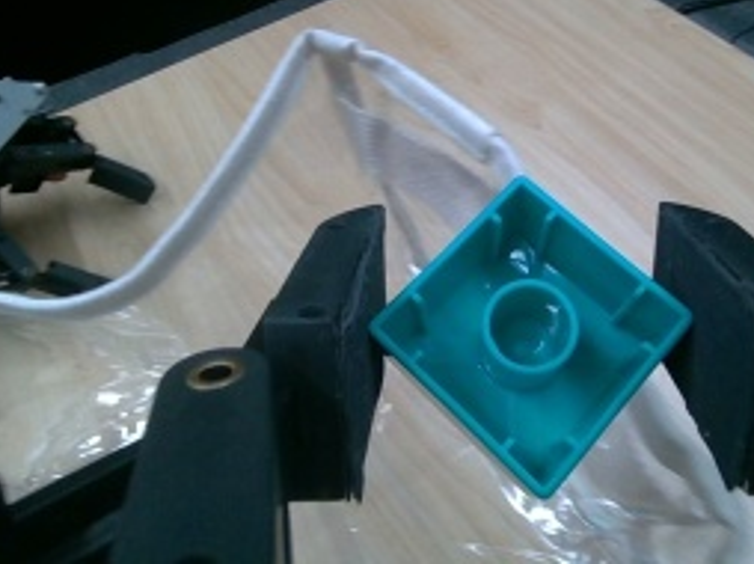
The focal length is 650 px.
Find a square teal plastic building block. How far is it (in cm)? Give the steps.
Position in the image: (529, 328)
Edges: (451, 243), (619, 411)
Apparent size = √((619 − 451)² + (411 − 243)²) = 238 px
True size ≈ 3.2 cm
Depth = focal length × true size / apparent size = 650 × 3.2 / 238 = 8.7 cm
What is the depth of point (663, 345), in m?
0.086
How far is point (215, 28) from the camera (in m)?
1.143
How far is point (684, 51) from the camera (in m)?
0.518
